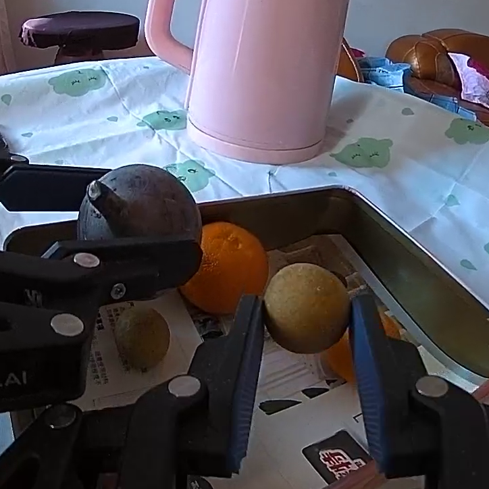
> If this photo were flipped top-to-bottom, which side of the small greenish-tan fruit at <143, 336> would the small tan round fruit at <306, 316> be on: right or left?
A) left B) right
B) right
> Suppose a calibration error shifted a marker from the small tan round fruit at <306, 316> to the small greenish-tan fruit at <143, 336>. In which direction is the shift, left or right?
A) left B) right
A) left
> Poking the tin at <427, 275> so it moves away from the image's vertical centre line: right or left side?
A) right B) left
B) left
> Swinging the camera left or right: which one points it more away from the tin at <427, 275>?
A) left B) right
A) left
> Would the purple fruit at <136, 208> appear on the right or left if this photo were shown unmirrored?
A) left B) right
A) left
